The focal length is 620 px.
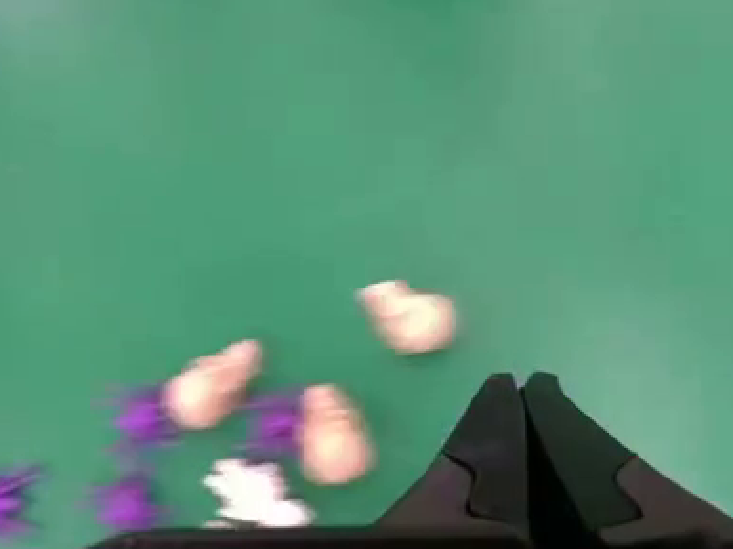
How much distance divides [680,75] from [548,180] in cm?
7.6

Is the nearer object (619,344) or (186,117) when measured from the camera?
(619,344)

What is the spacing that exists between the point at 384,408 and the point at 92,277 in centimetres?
12.8

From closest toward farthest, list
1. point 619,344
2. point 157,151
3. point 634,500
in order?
point 634,500, point 619,344, point 157,151

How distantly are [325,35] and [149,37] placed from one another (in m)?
0.080

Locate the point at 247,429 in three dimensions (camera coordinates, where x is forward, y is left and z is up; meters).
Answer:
(0.229, 0.042, -0.056)

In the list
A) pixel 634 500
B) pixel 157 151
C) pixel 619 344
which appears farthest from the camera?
pixel 157 151

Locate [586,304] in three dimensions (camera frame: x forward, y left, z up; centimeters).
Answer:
(22.4, -8.3, -1.1)

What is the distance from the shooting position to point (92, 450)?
0.238m

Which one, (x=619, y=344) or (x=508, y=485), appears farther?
(x=619, y=344)

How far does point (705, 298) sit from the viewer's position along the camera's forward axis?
0.711 ft

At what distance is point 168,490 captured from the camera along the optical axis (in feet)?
0.747

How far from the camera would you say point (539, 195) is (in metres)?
0.242

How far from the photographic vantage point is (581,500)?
0.063 meters

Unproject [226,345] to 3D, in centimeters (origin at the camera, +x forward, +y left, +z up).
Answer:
(24.1, 5.1, -2.7)

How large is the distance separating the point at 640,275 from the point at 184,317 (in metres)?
0.175

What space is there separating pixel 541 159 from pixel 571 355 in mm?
82

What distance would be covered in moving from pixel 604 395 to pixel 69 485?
195mm

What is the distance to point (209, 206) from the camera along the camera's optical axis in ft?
0.860

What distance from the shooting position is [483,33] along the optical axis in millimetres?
269

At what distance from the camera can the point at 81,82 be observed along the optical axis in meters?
0.293

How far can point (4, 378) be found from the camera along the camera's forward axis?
0.832 ft

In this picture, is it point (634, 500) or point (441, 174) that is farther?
point (441, 174)
